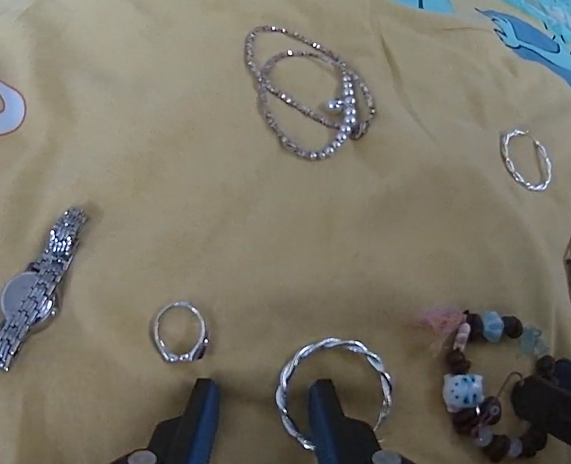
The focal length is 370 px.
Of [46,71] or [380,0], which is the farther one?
[380,0]

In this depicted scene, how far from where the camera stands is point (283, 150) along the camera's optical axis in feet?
0.503

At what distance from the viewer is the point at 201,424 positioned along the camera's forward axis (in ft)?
0.273

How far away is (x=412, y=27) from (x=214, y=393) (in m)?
0.250

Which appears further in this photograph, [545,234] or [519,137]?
[519,137]

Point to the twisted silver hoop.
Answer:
(335, 392)

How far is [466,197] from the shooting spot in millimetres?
159

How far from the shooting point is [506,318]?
0.129 meters

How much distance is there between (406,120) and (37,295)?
0.177 metres

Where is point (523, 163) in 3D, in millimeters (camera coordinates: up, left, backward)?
(46, -140, -186)

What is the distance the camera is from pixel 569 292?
6.01 inches

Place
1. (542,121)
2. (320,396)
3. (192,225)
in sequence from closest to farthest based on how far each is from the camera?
(320,396) < (192,225) < (542,121)

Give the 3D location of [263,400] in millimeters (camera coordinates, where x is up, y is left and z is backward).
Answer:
(-51, 7, -105)

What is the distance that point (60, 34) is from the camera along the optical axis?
0.175 m

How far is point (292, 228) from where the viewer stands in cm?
13.6

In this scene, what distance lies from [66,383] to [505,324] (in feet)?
0.532

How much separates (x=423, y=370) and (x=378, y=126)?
0.361 ft

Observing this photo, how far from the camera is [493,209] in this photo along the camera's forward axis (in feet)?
0.529
